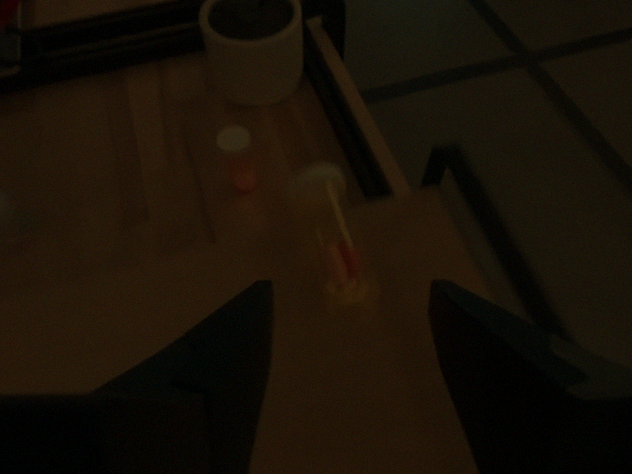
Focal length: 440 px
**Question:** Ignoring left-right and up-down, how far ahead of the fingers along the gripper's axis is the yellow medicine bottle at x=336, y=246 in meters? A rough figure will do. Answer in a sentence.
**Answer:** Moving straight along its axis, the tool tip reaches the level of the yellow medicine bottle at x=336, y=246 after 0.09 m.

